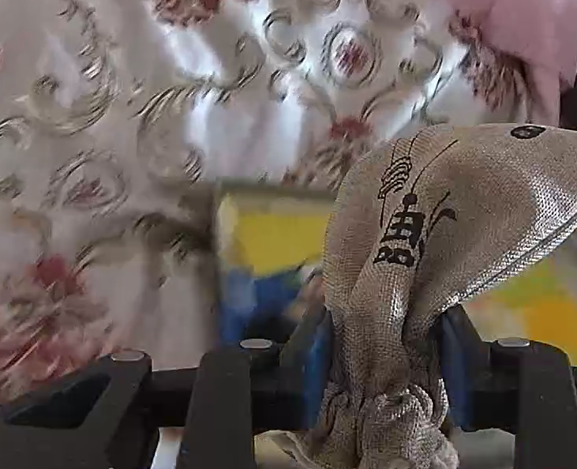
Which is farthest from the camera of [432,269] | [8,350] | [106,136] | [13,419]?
[106,136]

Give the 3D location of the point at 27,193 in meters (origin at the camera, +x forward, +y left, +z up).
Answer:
(0.379, 0.181, 0.024)

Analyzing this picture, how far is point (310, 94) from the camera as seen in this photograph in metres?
0.53

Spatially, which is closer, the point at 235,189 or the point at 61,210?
the point at 61,210

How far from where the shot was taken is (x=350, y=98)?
0.54 m

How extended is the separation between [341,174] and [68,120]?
0.23 meters

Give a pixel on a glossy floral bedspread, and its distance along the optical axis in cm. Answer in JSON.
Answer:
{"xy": [61, 74], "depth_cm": 42.5}

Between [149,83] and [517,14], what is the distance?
480 mm

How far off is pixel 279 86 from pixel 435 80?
0.16 m

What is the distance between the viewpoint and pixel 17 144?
39.5cm

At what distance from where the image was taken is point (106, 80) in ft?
1.46

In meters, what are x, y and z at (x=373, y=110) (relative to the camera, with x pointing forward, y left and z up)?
(0.536, -0.078, 0.114)

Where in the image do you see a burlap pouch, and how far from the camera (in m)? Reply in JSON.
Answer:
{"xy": [457, 217], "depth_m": 0.130}

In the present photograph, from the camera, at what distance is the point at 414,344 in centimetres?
12.8

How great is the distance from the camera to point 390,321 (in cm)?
12.7

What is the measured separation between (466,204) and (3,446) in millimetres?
106

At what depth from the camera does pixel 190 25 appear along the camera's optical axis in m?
0.50

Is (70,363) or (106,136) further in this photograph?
(106,136)

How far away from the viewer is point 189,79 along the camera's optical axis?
0.48 meters
